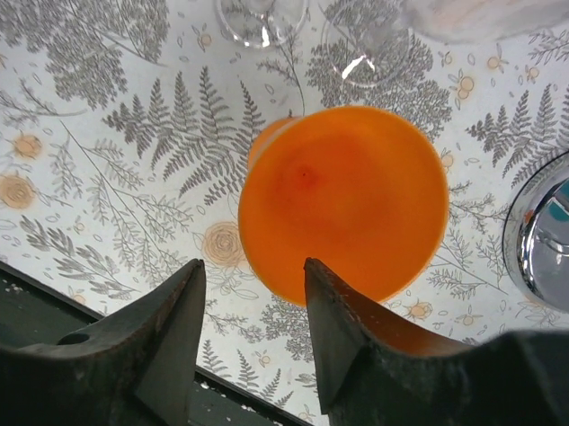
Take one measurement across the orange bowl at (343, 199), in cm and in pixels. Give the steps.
Physical size ≈ 8.1 cm
Edge pixels: (239, 209), (447, 199)
Apparent size = √((447 - 239)² + (209 - 199)²) = 208 px
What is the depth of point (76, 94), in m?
0.292
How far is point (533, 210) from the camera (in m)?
0.311
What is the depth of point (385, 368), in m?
0.057
